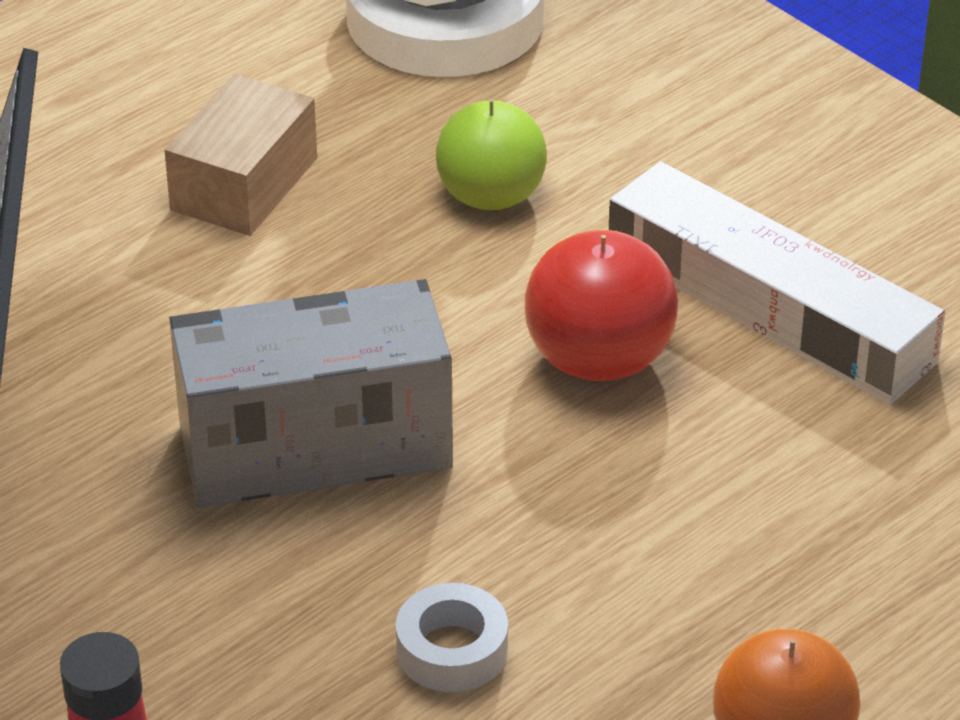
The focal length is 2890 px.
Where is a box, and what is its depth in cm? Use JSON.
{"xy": [313, 392], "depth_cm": 144.7}
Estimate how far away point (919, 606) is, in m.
1.433
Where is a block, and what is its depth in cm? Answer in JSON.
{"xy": [241, 154], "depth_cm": 163.0}
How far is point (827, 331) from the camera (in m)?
1.543
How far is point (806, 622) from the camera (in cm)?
142.5
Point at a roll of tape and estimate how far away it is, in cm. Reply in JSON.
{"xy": [452, 661], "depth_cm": 138.1}
